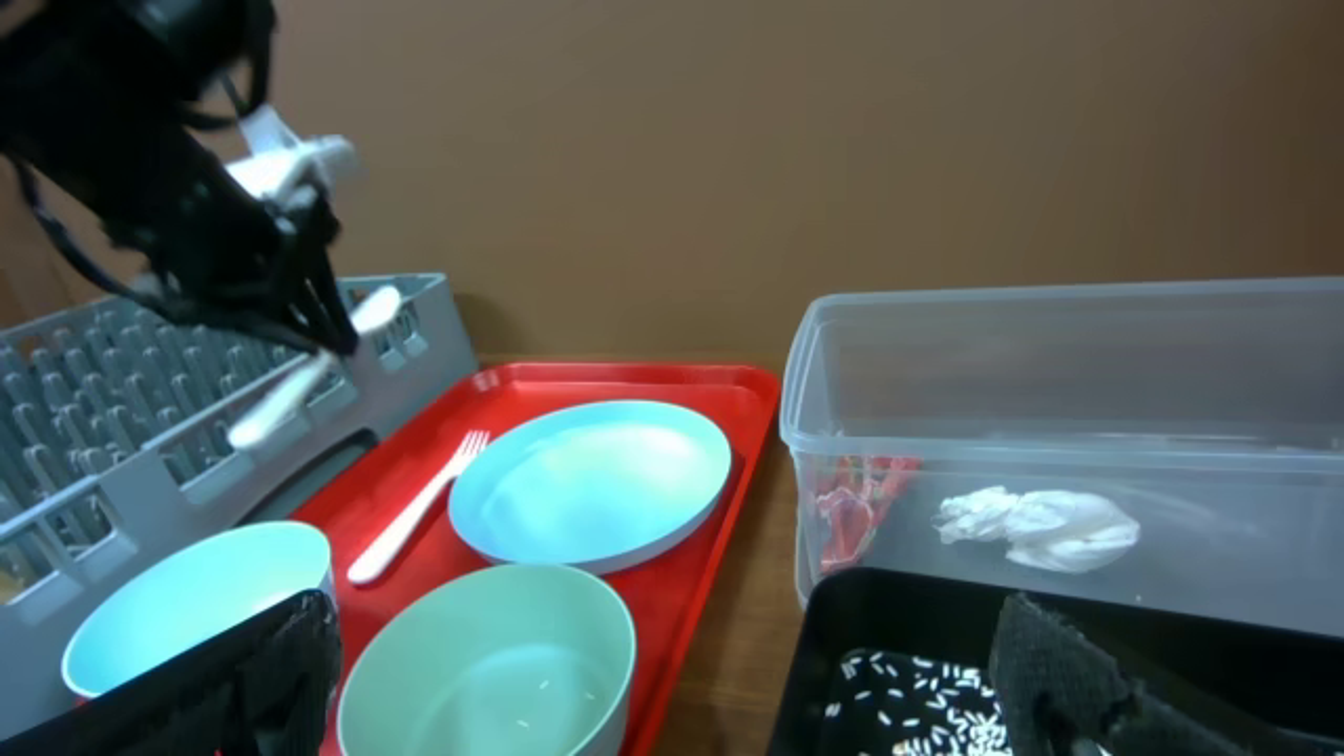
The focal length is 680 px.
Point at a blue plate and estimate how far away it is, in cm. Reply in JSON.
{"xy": [591, 490], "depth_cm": 45.6}
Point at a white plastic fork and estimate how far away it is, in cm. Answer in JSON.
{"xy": [366, 570], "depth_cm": 40.8}
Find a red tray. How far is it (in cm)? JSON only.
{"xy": [507, 395], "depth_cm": 61.4}
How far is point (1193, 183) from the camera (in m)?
0.477
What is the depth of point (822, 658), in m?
0.293
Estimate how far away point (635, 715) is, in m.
0.296
